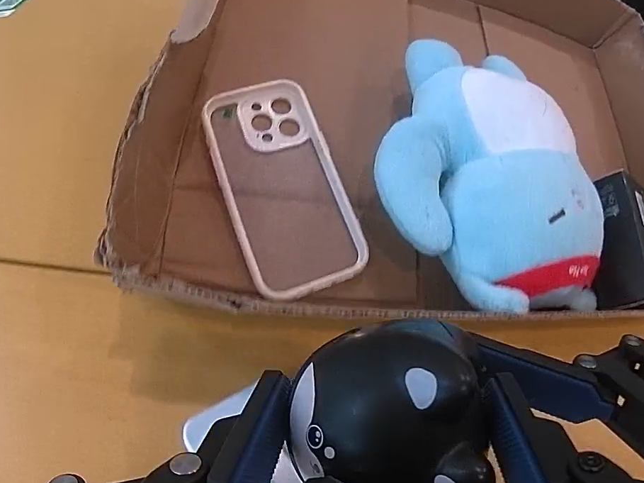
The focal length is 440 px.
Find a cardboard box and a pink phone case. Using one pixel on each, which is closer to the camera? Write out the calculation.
Cardboard box: at (191, 23), depth ≈ 22.8 cm
Pink phone case: at (284, 186), depth ≈ 28.7 cm
Comparison: 22.8 < 28.7
Closer: cardboard box
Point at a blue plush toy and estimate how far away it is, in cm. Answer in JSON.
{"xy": [496, 186], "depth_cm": 24.8}
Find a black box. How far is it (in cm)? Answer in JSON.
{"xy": [637, 242], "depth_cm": 27.9}
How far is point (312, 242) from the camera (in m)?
0.28
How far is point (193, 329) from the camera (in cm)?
24.7
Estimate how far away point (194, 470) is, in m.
0.08
